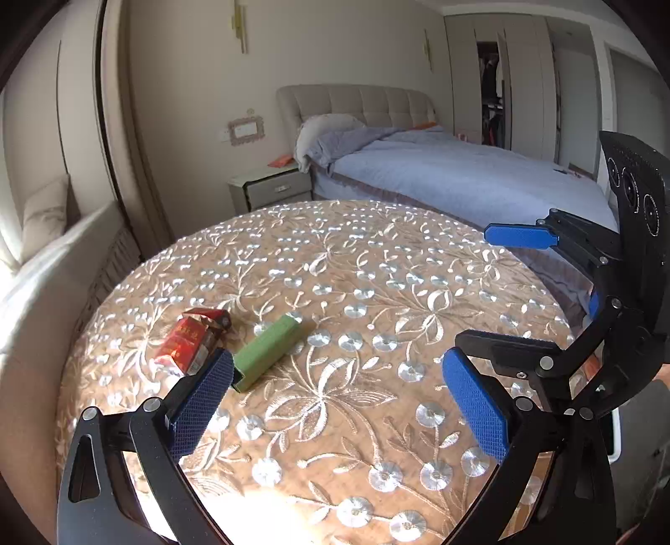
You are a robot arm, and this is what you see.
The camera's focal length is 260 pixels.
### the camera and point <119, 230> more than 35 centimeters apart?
yes

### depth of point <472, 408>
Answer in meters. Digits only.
0.077

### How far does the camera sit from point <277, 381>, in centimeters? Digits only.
22.1

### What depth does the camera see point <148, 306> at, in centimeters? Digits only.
33.1

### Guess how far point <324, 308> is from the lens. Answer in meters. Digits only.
0.297

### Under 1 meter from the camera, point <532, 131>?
no

